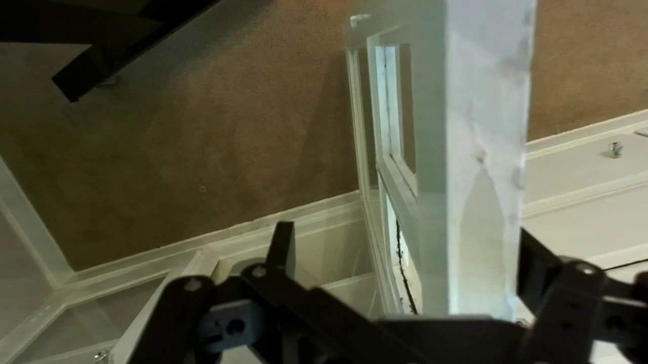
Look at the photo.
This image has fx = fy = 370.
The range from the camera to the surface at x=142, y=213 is 1.187 m.
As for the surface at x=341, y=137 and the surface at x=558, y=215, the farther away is the surface at x=341, y=137.
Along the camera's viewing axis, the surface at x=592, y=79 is 1.045 m out.
